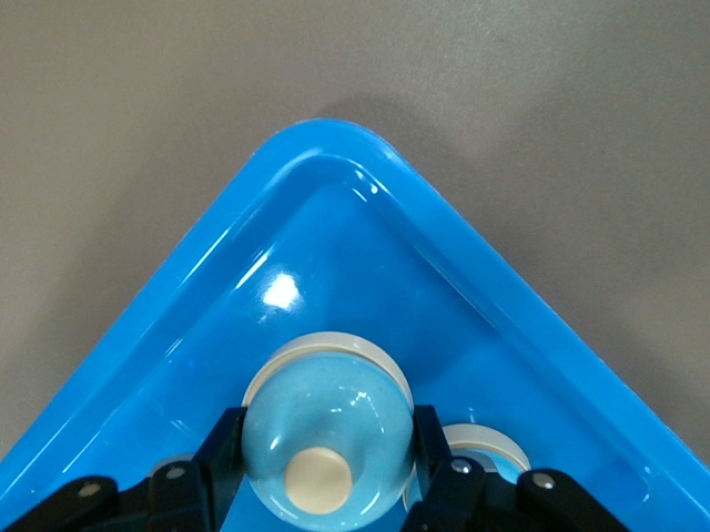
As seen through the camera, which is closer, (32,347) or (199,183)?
(199,183)

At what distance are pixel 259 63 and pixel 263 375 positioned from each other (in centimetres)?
13.1

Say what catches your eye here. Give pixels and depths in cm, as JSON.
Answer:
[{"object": "blue bell", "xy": [332, 412], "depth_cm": 12.6}]

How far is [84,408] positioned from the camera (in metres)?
0.205

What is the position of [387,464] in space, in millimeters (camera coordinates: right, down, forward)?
(9, 59, 128)

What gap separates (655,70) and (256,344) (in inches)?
8.10

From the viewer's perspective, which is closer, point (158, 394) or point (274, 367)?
point (274, 367)

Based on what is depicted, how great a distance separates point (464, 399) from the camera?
0.669ft

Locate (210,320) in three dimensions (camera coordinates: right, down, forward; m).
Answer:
(-0.073, 0.026, 0.211)

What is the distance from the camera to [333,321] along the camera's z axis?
0.668 feet

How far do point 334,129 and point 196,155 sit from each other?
80mm

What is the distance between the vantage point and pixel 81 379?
19.9 centimetres

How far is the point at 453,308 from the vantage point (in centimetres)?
19.4

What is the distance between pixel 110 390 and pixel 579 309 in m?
0.225

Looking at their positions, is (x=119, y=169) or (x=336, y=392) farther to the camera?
(x=119, y=169)

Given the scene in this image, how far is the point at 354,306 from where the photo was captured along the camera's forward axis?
20.0cm

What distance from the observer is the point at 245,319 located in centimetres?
20.9

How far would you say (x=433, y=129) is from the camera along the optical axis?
0.182m
